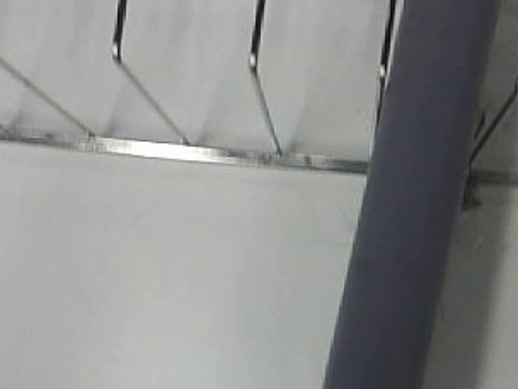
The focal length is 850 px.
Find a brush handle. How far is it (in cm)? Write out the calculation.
Position in the image: (394, 326)
Edges: (338, 317), (430, 335)
Size in the image = √((430 - 338)² + (335 - 317)²) = 94 px
Actual size ≈ 2.7 cm
Distance from the camera = focal length · actual size / size in the image = 850 · 2.7 / 94 = 24.4 cm
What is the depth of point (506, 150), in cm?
34.5
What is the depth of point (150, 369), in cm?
34.3
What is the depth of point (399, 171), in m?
0.252
